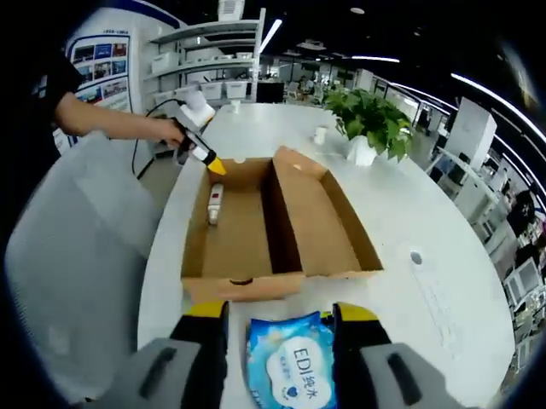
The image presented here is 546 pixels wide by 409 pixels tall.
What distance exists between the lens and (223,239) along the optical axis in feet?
1.111

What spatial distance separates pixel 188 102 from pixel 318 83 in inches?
259.48

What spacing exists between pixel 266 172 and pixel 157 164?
90.22 inches

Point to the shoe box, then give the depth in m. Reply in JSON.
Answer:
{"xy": [256, 225], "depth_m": 0.370}

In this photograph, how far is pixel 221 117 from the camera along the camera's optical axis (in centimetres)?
98.1

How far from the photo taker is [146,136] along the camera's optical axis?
26.4 centimetres

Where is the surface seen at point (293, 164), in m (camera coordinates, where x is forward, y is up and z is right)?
(0.431, 0.137, 0.031)

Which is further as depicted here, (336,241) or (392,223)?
(392,223)

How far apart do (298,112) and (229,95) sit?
120.6 cm

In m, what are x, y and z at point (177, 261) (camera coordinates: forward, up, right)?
(0.293, -0.079, -0.193)

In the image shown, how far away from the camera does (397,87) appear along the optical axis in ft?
12.033

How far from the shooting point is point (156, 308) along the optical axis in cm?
22.3

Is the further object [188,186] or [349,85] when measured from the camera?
[349,85]

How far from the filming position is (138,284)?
0.258 metres

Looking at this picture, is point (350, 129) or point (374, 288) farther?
point (350, 129)

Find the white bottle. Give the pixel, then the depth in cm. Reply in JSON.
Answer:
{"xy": [215, 204], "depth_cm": 36.5}

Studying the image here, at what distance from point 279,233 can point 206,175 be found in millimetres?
208

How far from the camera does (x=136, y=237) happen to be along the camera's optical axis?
0.289 metres

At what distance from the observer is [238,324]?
9.16 inches
